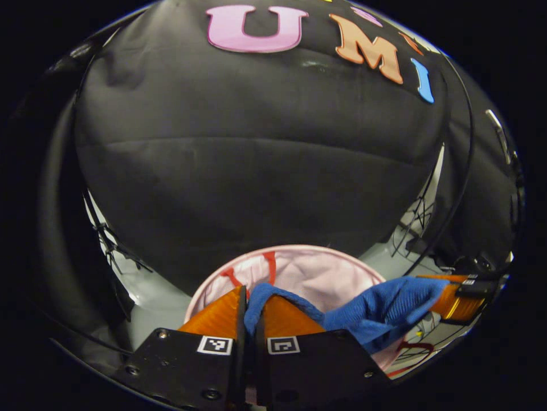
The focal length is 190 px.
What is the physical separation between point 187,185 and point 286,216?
0.310 metres

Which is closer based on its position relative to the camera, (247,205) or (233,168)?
(233,168)

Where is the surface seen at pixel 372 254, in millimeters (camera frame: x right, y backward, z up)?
(682, -1070, -368)

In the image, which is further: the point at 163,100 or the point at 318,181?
the point at 318,181

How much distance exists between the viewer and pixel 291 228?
23.45 inches

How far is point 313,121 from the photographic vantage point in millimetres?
427

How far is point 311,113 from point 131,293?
1085 mm

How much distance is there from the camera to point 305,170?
491 mm

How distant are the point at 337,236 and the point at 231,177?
1.537 ft

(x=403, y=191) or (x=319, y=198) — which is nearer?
(x=319, y=198)

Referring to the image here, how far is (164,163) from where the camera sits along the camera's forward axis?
38.0 cm

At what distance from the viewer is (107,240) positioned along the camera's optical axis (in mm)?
394

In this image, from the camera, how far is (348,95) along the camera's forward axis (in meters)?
0.397

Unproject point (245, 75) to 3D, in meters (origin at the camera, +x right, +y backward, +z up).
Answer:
(-0.056, -0.330, 0.356)

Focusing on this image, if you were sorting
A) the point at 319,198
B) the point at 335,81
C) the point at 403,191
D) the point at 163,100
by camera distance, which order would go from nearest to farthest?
1. the point at 163,100
2. the point at 335,81
3. the point at 319,198
4. the point at 403,191

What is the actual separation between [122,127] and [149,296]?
0.795 meters

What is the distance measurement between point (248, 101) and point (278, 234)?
1.525 ft

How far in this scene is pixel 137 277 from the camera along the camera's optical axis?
0.648 m

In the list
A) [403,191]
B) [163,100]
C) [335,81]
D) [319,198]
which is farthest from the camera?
[403,191]

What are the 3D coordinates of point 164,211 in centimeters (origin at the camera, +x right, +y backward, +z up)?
(-30.2, -44.4, -1.9)

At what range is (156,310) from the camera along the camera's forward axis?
0.554 m

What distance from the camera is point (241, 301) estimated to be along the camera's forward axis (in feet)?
0.367

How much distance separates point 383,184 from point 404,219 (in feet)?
3.025
